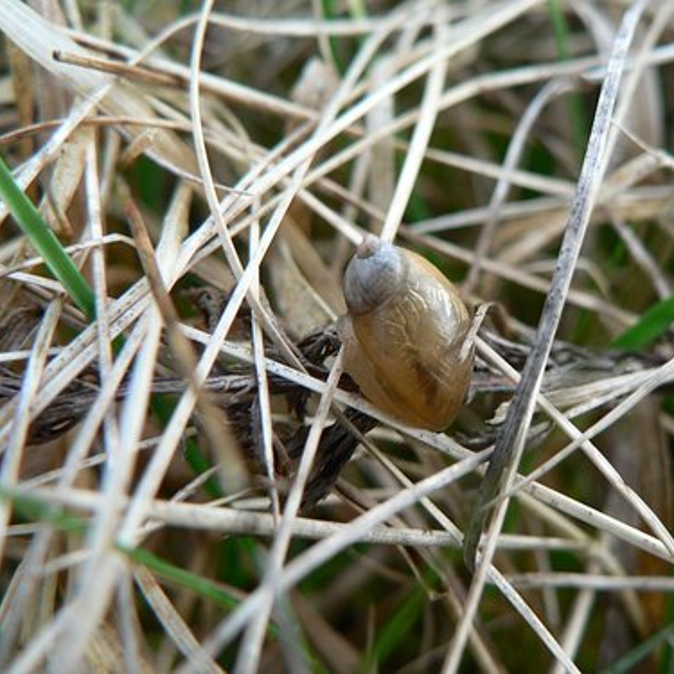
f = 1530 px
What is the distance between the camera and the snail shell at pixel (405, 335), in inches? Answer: approx. 3.7 inches
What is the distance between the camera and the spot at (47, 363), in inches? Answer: approx. 3.7 inches
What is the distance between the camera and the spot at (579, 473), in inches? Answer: approx. 4.7 inches
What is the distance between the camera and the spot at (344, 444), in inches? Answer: approx. 3.8 inches
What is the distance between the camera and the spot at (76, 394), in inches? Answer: approx. 3.7 inches
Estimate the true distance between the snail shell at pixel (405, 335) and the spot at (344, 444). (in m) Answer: approx. 0.008 metres
